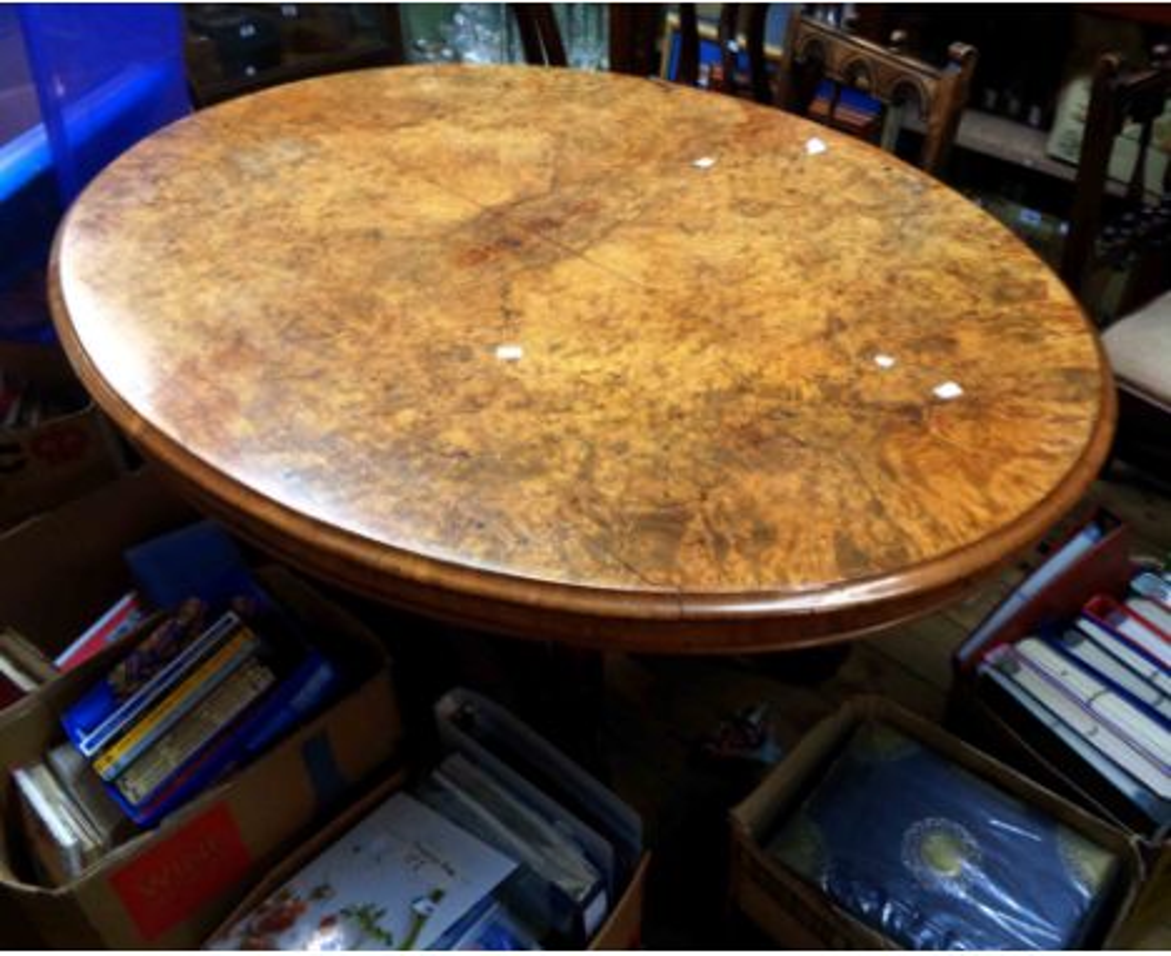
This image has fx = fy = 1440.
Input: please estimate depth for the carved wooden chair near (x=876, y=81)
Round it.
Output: approx. 3.0 meters
